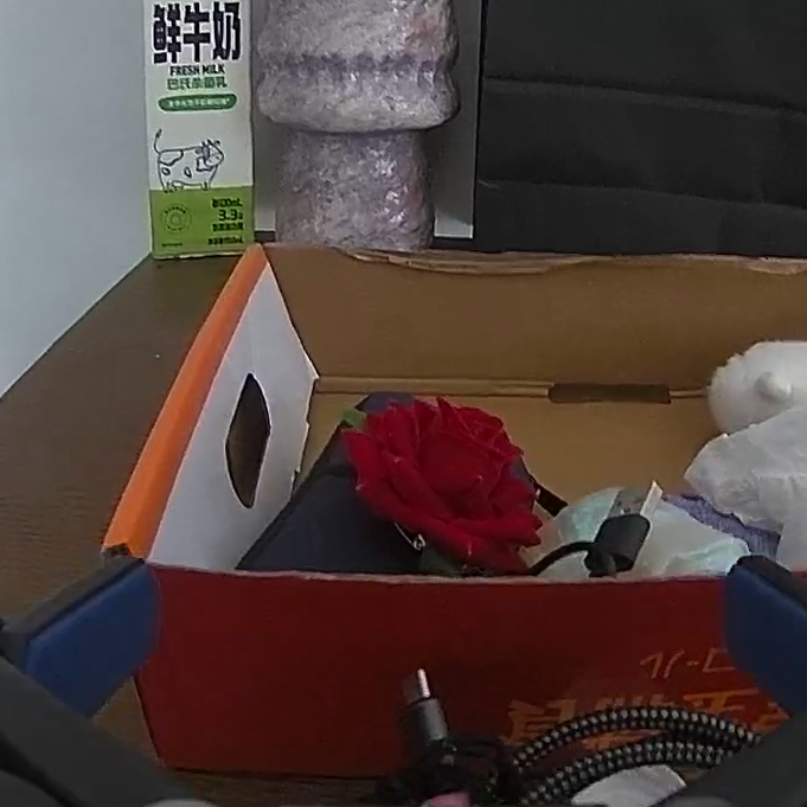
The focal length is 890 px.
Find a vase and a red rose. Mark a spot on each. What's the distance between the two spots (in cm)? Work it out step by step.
Vase: at (354, 53), depth ≈ 50.4 cm
Red rose: at (440, 475), depth ≈ 22.5 cm
Gap across the image ≈ 21.2 cm
Depth gap = 50.4 - 22.5 = 27.9 cm
Distance = √(gap across the image² + depth gap²) = √(21.2² + 27.9²) = 35.0 cm
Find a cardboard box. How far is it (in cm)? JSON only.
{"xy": [269, 673], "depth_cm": 18.2}
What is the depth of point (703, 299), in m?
0.393
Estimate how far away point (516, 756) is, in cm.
16.9
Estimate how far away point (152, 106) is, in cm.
54.3
